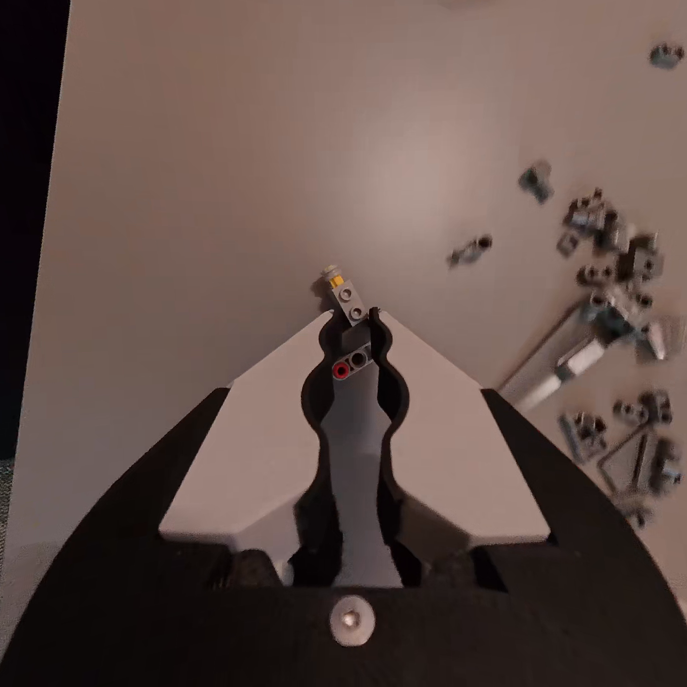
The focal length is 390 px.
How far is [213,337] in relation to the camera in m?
0.149

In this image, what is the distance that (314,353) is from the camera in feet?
0.350

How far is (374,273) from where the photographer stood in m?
0.159

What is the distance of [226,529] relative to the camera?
0.210 ft

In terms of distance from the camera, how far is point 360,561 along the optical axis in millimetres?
156

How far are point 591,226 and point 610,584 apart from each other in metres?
0.162

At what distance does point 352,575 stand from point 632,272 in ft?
0.583

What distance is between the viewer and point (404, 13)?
0.163 m

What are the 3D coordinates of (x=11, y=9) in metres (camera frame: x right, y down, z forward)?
(-0.160, -0.162, 0.199)

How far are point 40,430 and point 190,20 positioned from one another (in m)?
0.159

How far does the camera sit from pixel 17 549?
0.450 ft

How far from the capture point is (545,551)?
0.060 metres

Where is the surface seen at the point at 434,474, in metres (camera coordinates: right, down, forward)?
(0.017, 0.025, 0.072)

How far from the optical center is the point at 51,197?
0.463 feet

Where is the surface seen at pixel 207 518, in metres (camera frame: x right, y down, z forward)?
(-0.023, 0.029, 0.066)

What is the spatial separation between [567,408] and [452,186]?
11.1 cm

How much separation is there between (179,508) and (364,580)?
11.8 centimetres
